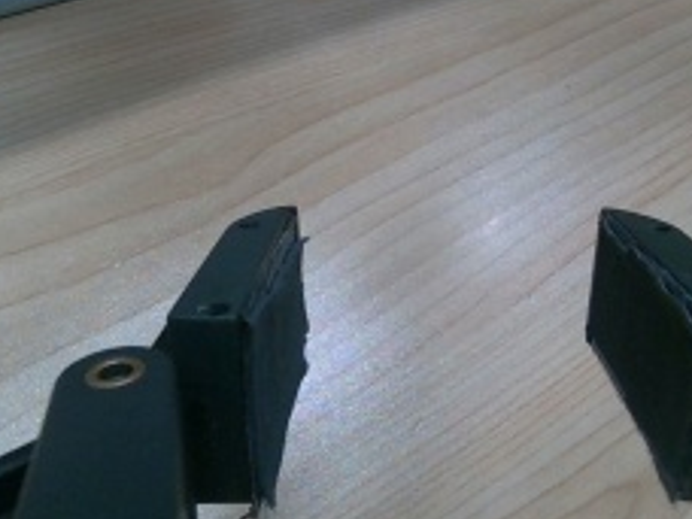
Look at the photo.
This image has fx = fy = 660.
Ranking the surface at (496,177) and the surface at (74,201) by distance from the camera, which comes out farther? the surface at (496,177)
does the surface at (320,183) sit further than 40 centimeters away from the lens no
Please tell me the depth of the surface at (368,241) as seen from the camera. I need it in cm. about 17.7 centimeters
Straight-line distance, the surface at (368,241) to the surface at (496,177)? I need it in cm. about 4.7 centimeters
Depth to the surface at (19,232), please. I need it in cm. about 16.4 centimeters
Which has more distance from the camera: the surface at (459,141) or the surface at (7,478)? the surface at (459,141)
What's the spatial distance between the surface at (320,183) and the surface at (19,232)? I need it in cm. about 7.4 centimeters
